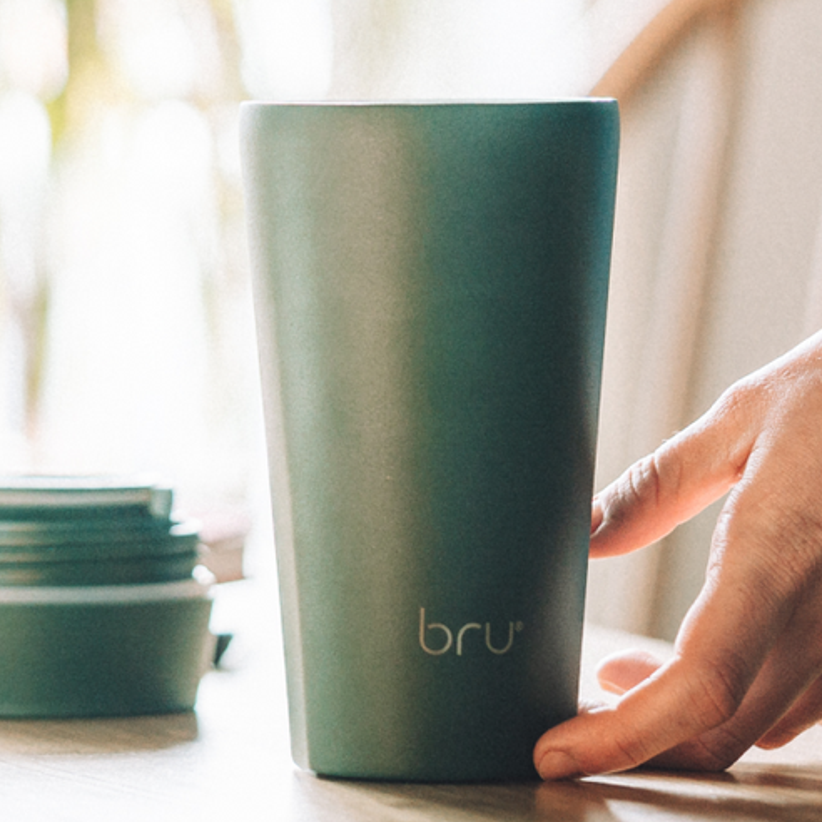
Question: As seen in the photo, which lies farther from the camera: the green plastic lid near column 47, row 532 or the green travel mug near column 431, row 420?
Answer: green plastic lid

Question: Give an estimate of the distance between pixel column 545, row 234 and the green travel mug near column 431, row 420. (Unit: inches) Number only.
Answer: 1.9

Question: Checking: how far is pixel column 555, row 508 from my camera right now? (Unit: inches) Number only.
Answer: 24.6

